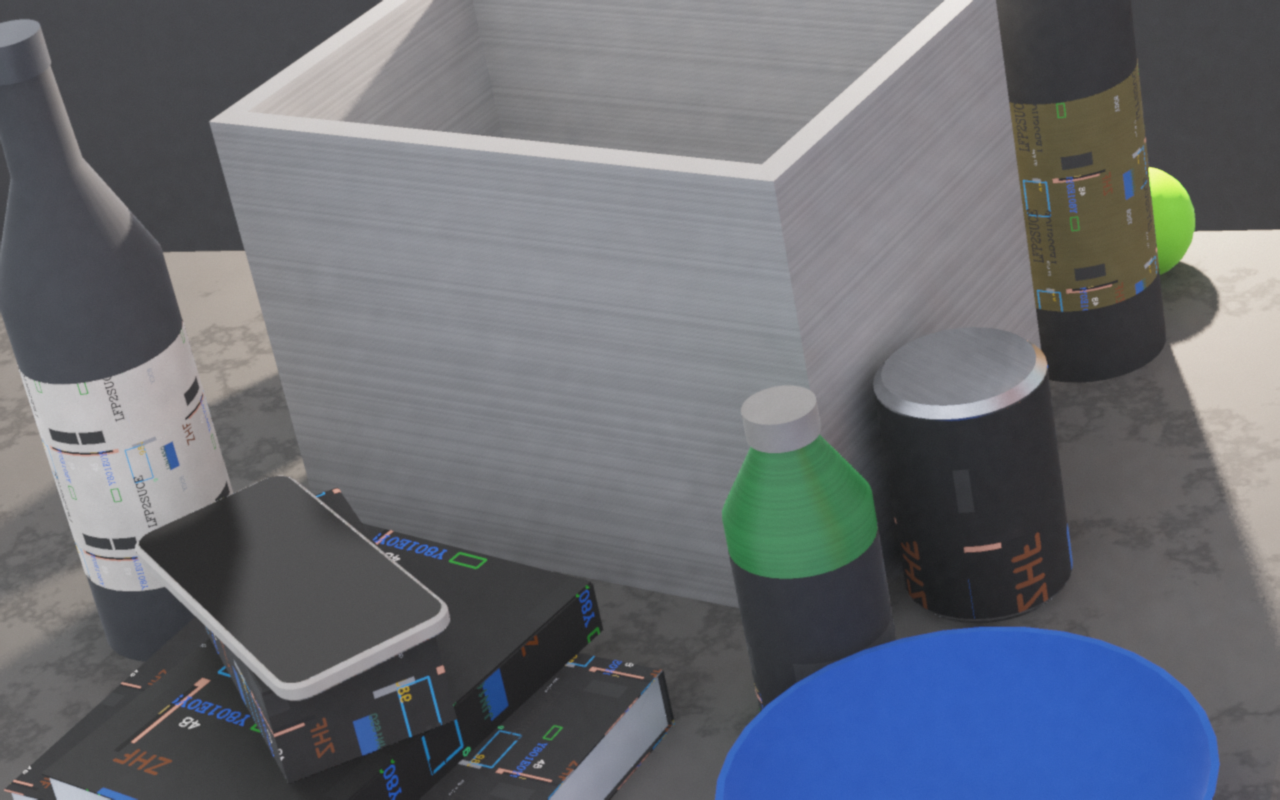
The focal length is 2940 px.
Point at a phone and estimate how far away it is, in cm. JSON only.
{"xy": [291, 587], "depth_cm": 119.0}
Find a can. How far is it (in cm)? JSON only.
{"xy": [974, 474], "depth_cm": 123.0}
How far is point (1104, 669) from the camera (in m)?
1.155
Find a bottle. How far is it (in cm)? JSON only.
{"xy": [99, 354], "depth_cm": 128.5}
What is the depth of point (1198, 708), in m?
1.109
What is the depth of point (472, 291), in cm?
130.4
